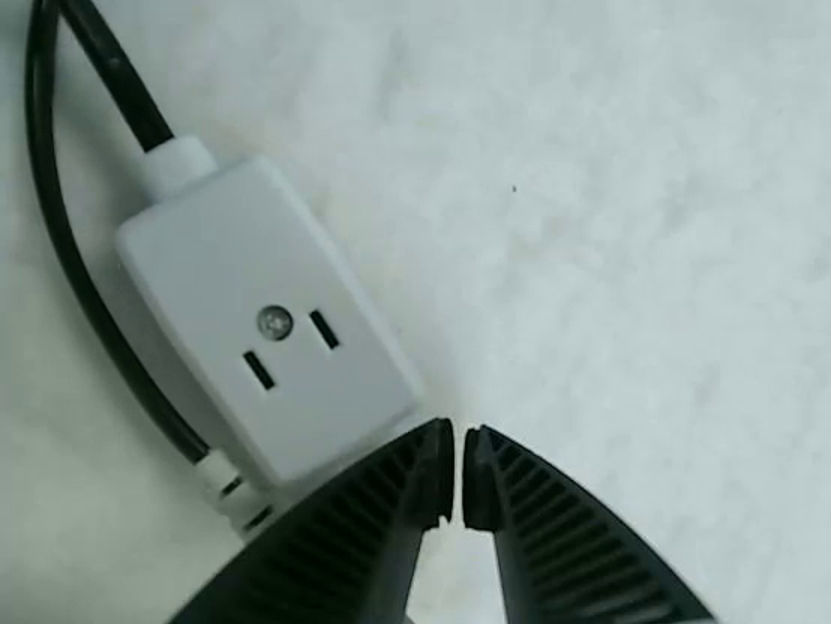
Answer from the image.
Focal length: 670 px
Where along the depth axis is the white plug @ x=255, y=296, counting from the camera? 10.9 centimeters.
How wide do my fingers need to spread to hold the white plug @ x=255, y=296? 3.0 centimeters.
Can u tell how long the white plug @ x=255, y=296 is 6.1 centimeters.
